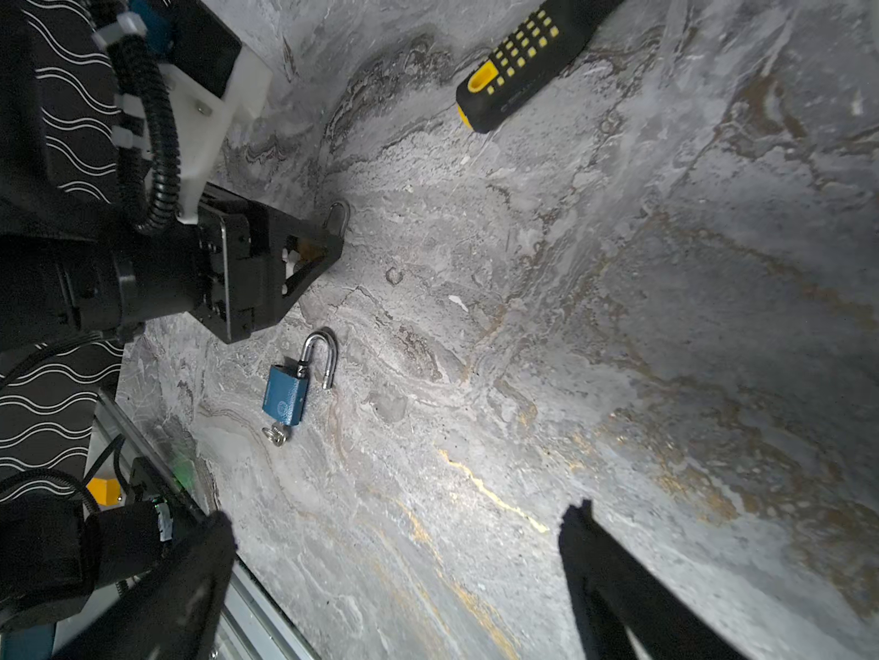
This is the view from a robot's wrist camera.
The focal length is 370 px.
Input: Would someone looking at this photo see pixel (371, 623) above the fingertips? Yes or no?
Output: No
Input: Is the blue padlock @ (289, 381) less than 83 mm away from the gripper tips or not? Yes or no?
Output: No
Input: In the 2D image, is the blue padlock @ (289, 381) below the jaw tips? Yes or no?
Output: No
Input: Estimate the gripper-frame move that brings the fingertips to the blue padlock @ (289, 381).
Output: Left: 78 mm, then down: 75 mm, then forward: 167 mm
